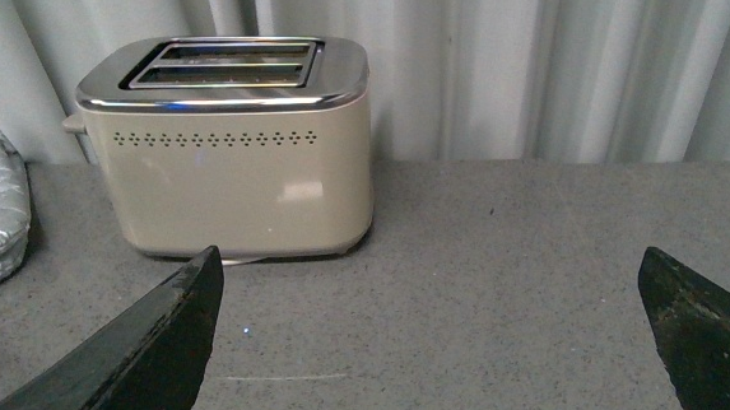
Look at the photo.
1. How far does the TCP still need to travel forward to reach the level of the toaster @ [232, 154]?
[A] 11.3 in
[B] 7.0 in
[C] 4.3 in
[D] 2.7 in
A
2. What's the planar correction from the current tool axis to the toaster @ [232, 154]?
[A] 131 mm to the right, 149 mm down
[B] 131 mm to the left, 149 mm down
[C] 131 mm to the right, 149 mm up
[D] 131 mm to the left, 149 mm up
B
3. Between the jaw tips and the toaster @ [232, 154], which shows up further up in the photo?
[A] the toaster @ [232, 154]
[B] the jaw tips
A
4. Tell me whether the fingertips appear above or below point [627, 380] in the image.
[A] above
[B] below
A
